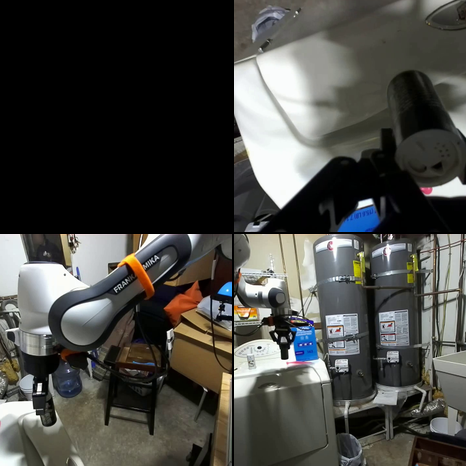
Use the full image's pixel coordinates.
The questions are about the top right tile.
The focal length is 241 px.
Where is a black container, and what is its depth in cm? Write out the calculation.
Location: (412, 97)
Endpoints: (389, 112), (440, 101)
Apparent size = sqrt((440 - 389)^2 + (112 - 101)^2) = 52 px
True size: about 3.5 cm
Distance from the camera = focal length * true size / apparent size = 241 * 3.5 / 52 = 16.2 cm
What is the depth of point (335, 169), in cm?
11.3
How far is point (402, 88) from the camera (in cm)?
18.0
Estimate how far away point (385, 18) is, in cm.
30.0
